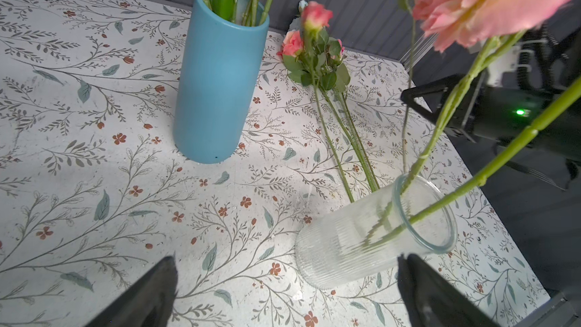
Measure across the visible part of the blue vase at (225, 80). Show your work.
True size ≈ 8.0 cm
Edge pixels: (181, 72), (254, 86)
Size in pixels = √((254 − 181)² + (86 − 72)²) = 74 px
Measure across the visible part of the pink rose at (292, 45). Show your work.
True size ≈ 5.8 cm
Edge pixels: (288, 54), (299, 32)
Size in pixels = √((299 − 288)² + (54 − 32)²) = 25 px
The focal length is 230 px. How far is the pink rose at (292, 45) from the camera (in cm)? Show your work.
Depth = focal length × true size ÷ size in pixels = 230 × 5.8 ÷ 25 = 53.4 cm
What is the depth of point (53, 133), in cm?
29.4
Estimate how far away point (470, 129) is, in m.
0.275
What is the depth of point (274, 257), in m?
0.324
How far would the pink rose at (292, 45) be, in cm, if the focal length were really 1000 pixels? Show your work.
Depth = focal length × true size ÷ size in pixels = 1000 × 5.8 ÷ 25 = 232.0 cm
